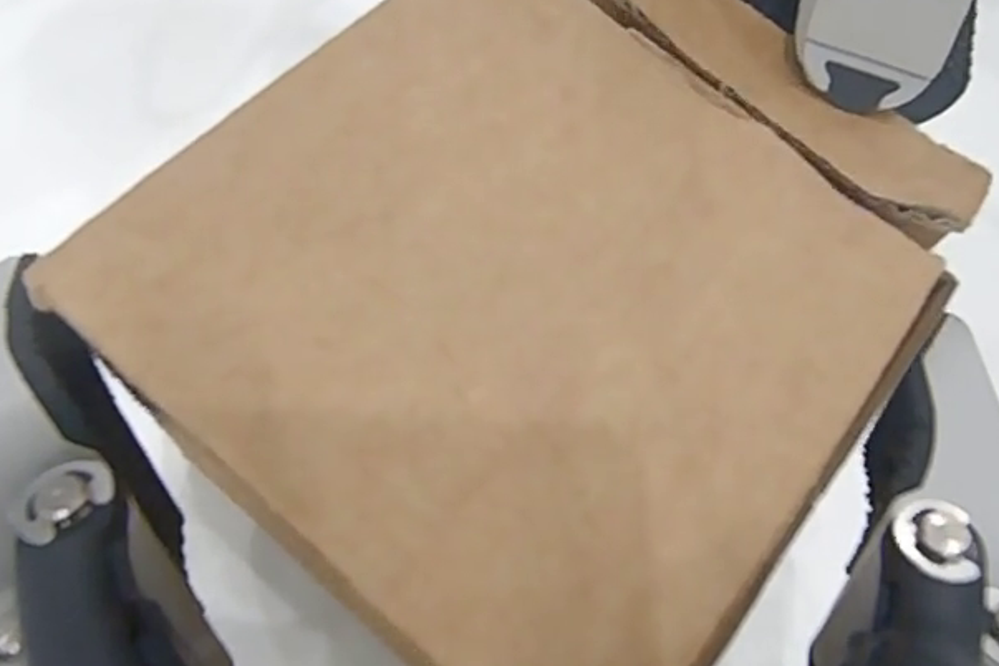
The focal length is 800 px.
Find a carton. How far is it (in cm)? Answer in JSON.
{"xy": [499, 385], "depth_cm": 8.4}
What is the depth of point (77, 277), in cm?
8.4
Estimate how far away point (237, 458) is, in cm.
7.6
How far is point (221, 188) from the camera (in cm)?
9.1
